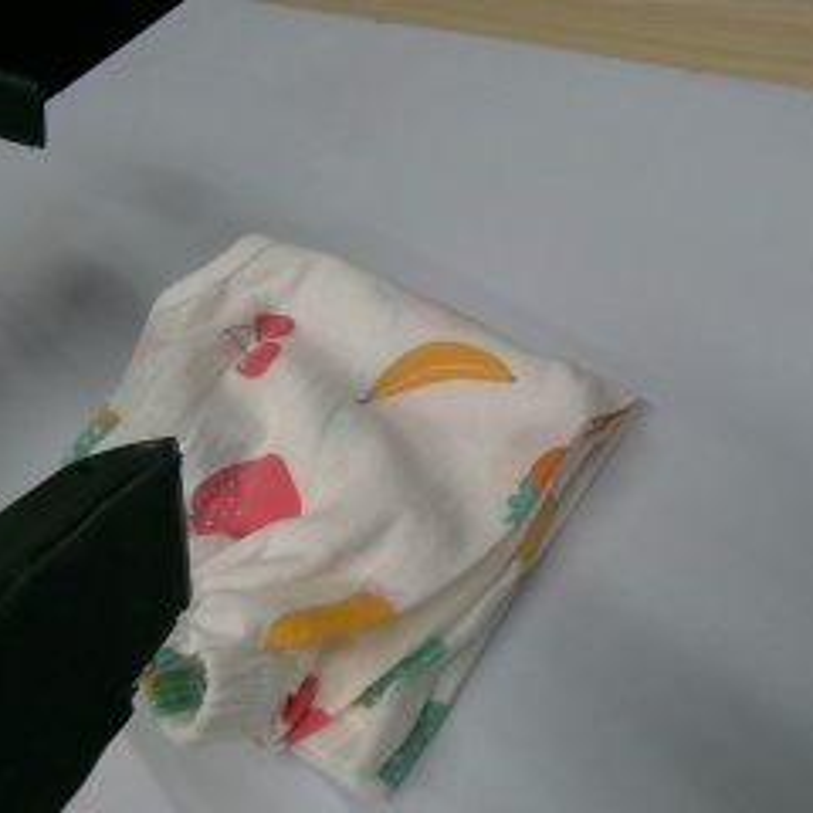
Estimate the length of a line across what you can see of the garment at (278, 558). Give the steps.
True span: about 13.9 cm
Edges: (173, 739), (429, 300)
Apparent span = sqrt((429 - 173)^2 + (739 - 300)^2) = 508 px
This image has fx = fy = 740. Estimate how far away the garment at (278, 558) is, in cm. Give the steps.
Distance = focal length * true span / apparent span = 740 * 13.9 / 508 = 20.2 cm
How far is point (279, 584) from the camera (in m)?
0.17
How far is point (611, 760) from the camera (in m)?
0.16
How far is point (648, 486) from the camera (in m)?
0.19
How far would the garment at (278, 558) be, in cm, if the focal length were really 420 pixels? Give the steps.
Distance = focal length * true span / apparent span = 420 * 13.9 / 508 = 11.5 cm
